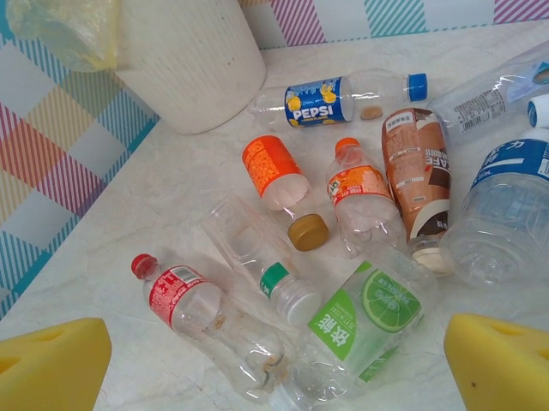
1. Suppose a laser rangefinder on the camera measures both. Which reflection returns sooner, the blue-label bottle at (506,214) or the orange-label bottle at (274,167)?
[a] the orange-label bottle [b] the blue-label bottle
b
2. To drag a selection box from the center of the orange-label bottle at (274,167) to the center of the Pepsi bottle at (317,101) in top-origin pixel coordinates, would the y displacement be negative or positive?
[a] negative [b] positive
a
3. Sweeping the lime-green-label bottle at (369,325) closer to the orange-label bottle at (274,167): fingers go on which side of the lime-green-label bottle at (369,325), right or left, in the camera view?
[a] right [b] left
a
4. Which gripper side, left or right, should face the Pepsi bottle at (317,101) for a sideways push, as the camera sees it?
[a] right [b] left
a
5. To pass between the blue-label bottle at (506,214) and the lime-green-label bottle at (369,325) without going around either, which side of the lime-green-label bottle at (369,325) should the fingers skim past, right or left?
[a] left [b] right
b
6. Which of the red-label bottle at (202,312) or the Pepsi bottle at (317,101) sits with a smaller gap to the image's upper border?
[a] the red-label bottle [b] the Pepsi bottle
b
